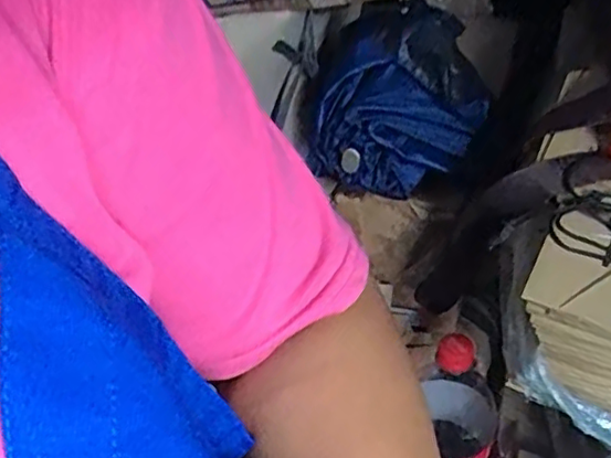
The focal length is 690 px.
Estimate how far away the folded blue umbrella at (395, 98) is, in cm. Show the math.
Opposite edges: (400, 1), (400, 199)
Real size ~ 16.2 cm
Size in the image = 199 - 1 = 198 px
Depth = focal length * real size / size in the image = 690 * 16.2 / 198 = 56.5 cm
